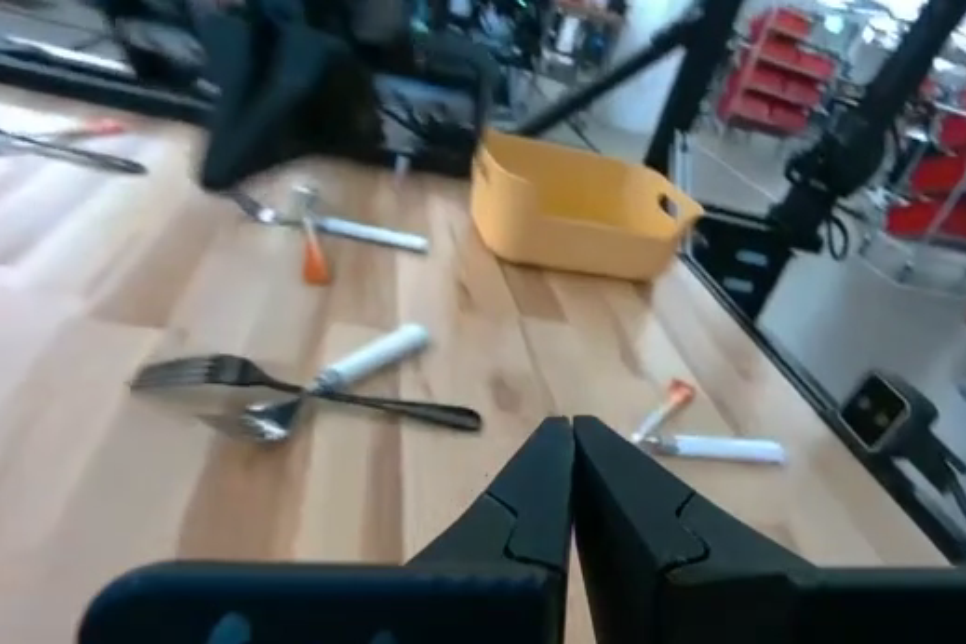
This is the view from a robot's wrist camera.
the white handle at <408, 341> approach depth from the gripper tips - 0.265 meters.
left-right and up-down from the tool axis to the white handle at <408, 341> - 0.083 meters to the left; 0.077 meters down.
